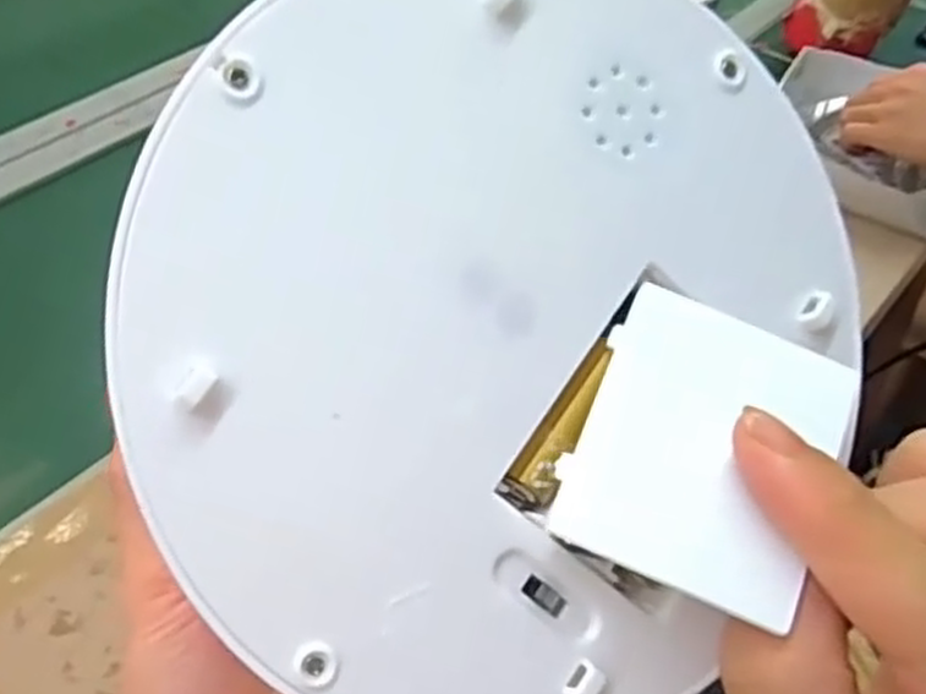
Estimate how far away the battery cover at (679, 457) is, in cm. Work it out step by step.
Opposite edges: (763, 330), (661, 584)
Real size ~ 5.2 cm
Size in the image = sqrt((763 - 661)**2 + (584 - 330)**2) = 274 px
Focal length ~ 920 px
Depth = focal length * real size / size in the image = 920 * 5.2 / 274 = 17.5 cm
